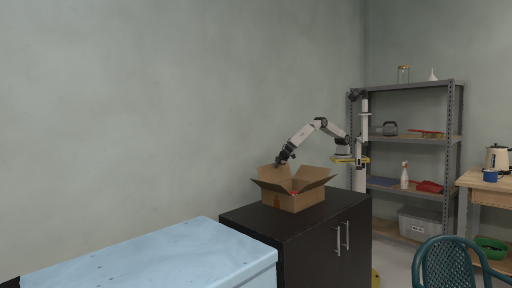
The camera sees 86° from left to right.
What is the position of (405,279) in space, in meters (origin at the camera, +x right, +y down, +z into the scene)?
(1.212, 1.098, 2.223)

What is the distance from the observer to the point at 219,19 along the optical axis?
178.8 cm

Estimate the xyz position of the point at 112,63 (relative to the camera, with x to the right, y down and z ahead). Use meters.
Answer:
(-0.718, -0.403, 1.372)

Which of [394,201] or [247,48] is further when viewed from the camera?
[394,201]

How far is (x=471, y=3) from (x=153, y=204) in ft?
10.027

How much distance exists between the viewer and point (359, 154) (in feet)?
6.212

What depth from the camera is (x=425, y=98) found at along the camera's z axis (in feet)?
9.021

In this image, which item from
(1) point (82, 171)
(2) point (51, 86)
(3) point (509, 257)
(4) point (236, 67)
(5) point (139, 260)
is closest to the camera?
(5) point (139, 260)

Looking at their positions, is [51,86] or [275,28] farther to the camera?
[275,28]

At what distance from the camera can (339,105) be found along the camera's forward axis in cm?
286.1

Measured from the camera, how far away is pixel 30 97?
1.164m

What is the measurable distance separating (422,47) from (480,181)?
4.643 ft

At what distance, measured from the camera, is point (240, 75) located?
1935mm

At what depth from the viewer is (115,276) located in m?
0.971

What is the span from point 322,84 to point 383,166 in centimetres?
127.0

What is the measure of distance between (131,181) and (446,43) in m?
2.924

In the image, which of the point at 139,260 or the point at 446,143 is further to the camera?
the point at 446,143

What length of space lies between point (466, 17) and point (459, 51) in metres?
0.289

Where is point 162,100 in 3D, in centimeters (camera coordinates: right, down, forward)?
(-53.2, -24.7, 155.9)

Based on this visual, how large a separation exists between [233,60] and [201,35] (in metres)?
0.277

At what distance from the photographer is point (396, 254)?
259.9 cm

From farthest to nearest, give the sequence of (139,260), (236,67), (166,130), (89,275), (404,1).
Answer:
(404,1)
(236,67)
(166,130)
(139,260)
(89,275)

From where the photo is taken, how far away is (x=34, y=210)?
1.196 meters
